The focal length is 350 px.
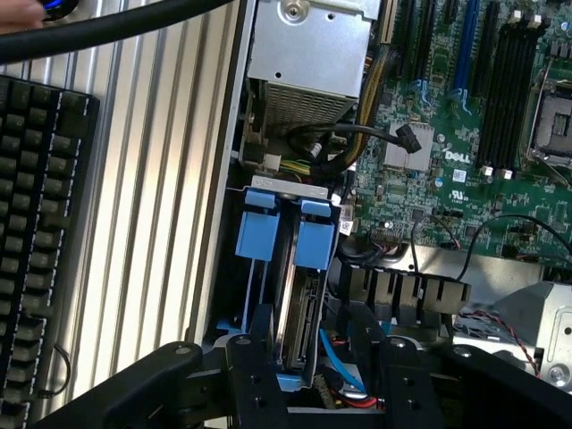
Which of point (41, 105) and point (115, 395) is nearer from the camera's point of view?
point (115, 395)

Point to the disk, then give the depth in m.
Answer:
(301, 308), 0.215 m

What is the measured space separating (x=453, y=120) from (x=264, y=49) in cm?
24.2

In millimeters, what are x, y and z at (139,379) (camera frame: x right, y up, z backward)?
(-36, -40, -86)

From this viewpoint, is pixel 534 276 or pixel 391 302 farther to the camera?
pixel 534 276

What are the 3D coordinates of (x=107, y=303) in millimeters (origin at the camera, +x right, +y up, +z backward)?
(-184, -88, -361)

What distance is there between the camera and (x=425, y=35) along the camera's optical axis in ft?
1.099

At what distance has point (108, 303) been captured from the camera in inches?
14.22

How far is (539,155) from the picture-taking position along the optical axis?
0.354m

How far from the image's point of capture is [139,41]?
344 mm

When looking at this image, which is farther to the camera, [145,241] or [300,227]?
[145,241]

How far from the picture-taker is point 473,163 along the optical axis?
35.4 centimetres

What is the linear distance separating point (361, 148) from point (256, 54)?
0.115 meters

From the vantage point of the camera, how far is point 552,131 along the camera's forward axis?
0.354m

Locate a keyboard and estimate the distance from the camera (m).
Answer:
(36, 223), 0.320 m

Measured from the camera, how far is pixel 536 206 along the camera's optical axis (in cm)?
36.2

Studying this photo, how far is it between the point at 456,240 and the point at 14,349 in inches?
16.77

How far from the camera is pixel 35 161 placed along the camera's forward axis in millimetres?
308

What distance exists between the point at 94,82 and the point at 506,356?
419mm
